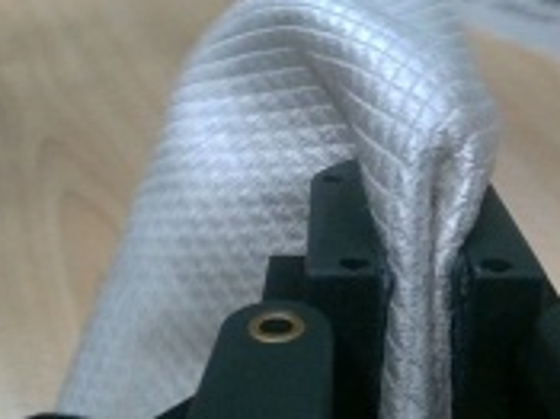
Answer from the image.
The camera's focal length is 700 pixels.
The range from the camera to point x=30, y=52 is 29.7 centimeters.
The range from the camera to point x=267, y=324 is 7.5 centimeters.
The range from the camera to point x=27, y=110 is 27.6 centimeters.
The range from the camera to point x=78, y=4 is 31.7 centimeters.
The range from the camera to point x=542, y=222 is 23.3 centimeters.
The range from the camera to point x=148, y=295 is 14.9 centimeters.
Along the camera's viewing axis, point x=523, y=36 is 13.6 centimeters out.
